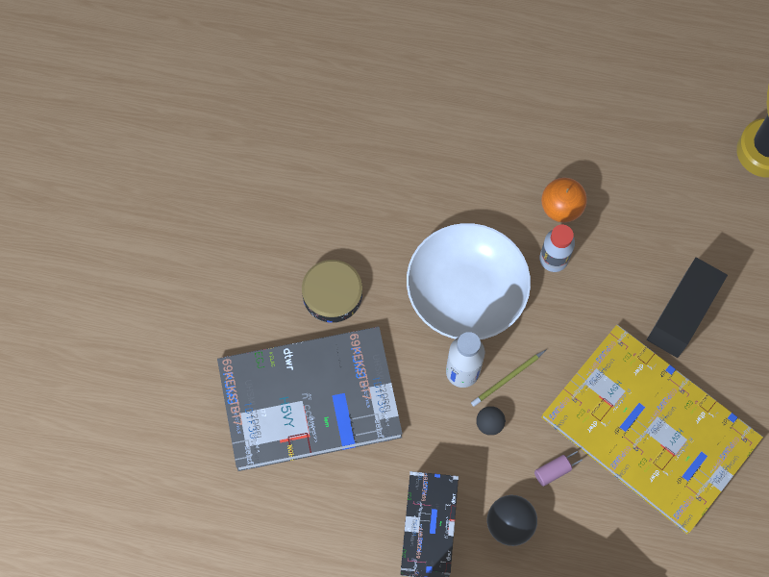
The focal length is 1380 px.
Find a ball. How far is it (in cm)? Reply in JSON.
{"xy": [511, 520], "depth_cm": 179.2}
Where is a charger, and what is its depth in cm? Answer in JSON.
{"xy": [554, 469], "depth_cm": 185.4}
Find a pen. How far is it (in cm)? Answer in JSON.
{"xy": [507, 379], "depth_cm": 191.4}
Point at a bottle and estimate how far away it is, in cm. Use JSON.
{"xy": [558, 248], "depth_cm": 190.1}
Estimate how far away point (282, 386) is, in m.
1.89
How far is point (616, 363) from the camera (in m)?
1.91
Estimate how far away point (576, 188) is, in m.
1.95
